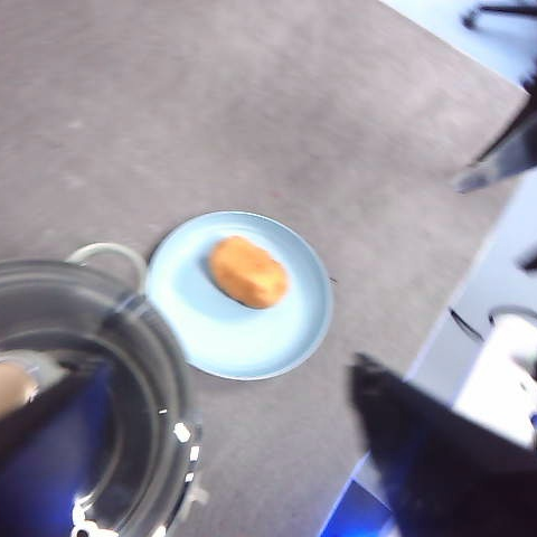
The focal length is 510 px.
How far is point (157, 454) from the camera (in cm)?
36.4
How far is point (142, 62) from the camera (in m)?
0.72
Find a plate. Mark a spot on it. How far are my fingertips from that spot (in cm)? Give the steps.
Where the fingertips would meet: at (228, 371), depth ≈ 13.3 cm
Plate: at (232, 340), depth ≈ 54.6 cm
Forward = object depth - fingertip depth = 54.6 - 13.3 = 41.3 cm
Right of the fingertips ≈ 0.4 cm
Down from the fingertips ≈ 5.0 cm
Distance = √(forward² + right² + down²) = √(41.3² + 0.4² + 5.0²) = 41.6 cm
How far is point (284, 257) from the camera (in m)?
0.60
